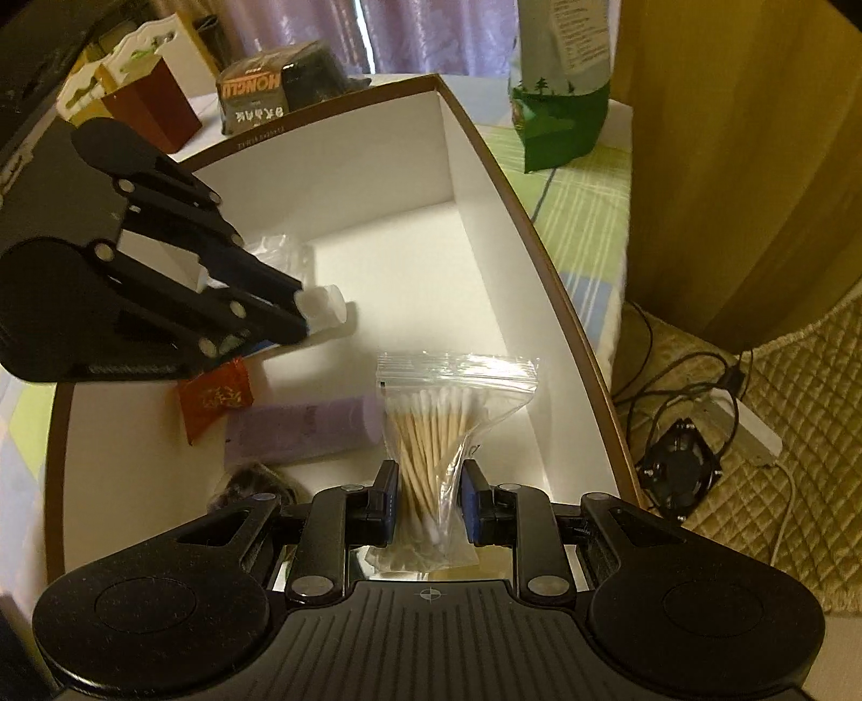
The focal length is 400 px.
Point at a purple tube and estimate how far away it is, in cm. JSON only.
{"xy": [276, 434], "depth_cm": 22.7}
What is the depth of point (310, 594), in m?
0.06
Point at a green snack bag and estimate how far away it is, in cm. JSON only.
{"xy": [561, 62], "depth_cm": 21.9}
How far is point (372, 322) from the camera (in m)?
0.27
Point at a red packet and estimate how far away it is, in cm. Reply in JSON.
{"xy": [220, 390], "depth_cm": 23.9}
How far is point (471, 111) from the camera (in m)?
0.37
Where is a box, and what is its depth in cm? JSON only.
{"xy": [408, 215], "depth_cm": 30.7}
